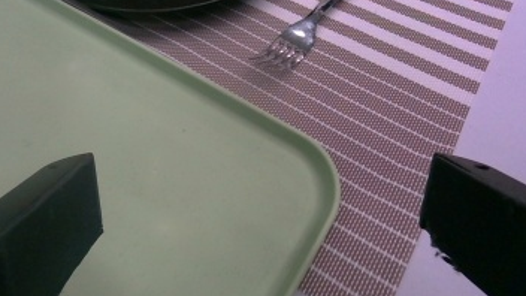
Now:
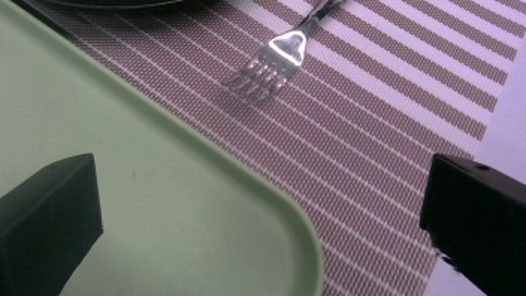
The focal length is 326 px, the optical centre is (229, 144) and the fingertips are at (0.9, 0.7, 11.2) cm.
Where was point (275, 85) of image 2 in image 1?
[293, 61]
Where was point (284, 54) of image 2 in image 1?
[298, 38]
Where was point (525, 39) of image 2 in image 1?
[512, 12]
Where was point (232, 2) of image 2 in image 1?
[251, 3]
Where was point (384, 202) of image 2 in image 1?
[391, 144]
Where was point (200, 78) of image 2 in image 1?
[231, 61]
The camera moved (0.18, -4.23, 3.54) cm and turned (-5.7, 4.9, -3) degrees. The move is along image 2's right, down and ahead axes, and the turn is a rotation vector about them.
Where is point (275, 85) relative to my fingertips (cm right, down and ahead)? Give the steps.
In image 1: (293, 61)
Lens distortion: small
Corrected for the turn = (293, 61) rotated by (5.7, -4.9, 3) degrees = (271, 30)
Shift in y = 30 - 85 = -55 px
Pixels from centre = 30 - 144 = -114 px
Depth = (focal length · move down - pixels from centre · move ahead) / shift = (326 · (-4.23) - (-114) · 3.54) / (-55) = (-1378.98 - (-403.56)) / (-55) = -975.42 / (-55) = 17.7 cm
Right of the camera = (x - centre x) · depth / focal length = (275 - 229) · 17.7 / 326 = 2.5 cm
Down from the camera = (y - centre y) · depth / focal length = (85 - 144) · 17.7 / 326 = -3.2 cm
From the fingertips = (right, down, depth) - fingertips = (2.5, -3.2, 17.7) - (0.9, 0.7, 11.2) = (1.6, -3.9, 6.5) cm
Between the fingers? no
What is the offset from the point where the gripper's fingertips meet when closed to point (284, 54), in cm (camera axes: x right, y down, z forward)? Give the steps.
In image 1: (298, 38)
Lens distortion: small
Corrected for the turn = (298, 38) rotated by (5.7, -4.9, 3) degrees = (278, 6)
Shift in y = 6 - 54 = -48 px
Pixels from centre = 6 - 144 = -138 px
Depth = (focal length · move down - pixels from centre · move ahead) / shift = (326 · (-4.23) - (-138) · 3.54) / (-48) = (-1378.98 - (-488.52)) / (-48) = -890.46 / (-48) = 18.6 cm
Right of the camera = (x - centre x) · depth / focal length = (284 - 229) · 18.6 / 326 = 3.1 cm
Down from the camera = (y - centre y) · depth / focal length = (54 - 144) · 18.6 / 326 = -5.1 cm
From the fingertips = (right, down, depth) - fingertips = (3.1, -5.1, 18.6) - (0.9, 0.7, 11.2) = (2.2, -5.8, 7.4) cm
Between the fingers? no
